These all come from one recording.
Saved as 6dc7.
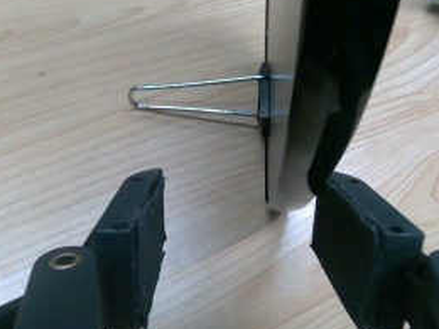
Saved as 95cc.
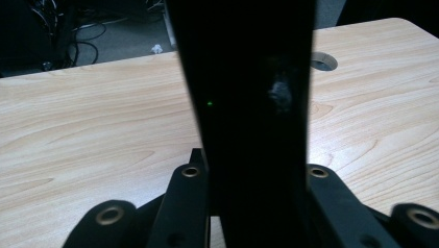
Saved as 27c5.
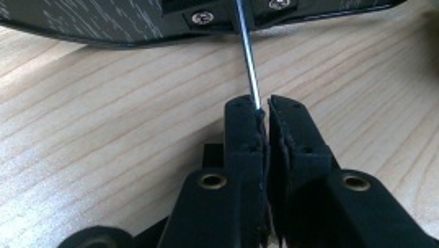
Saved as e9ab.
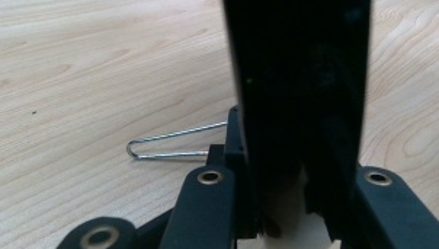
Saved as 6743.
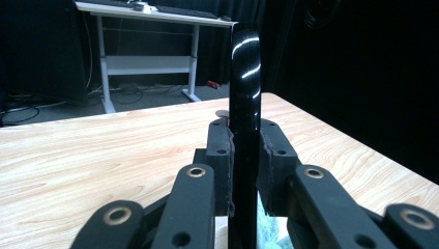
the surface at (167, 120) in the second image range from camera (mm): 270
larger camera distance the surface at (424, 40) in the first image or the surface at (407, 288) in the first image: surface at (424, 40) in the first image
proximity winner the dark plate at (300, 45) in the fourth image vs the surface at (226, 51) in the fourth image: dark plate at (300, 45) in the fourth image
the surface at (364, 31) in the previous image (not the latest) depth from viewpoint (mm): 44
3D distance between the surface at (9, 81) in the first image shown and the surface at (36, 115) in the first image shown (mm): 34
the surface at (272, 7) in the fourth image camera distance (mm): 43
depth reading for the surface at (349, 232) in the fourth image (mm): 72
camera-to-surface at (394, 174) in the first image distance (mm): 192
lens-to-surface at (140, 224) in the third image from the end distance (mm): 103
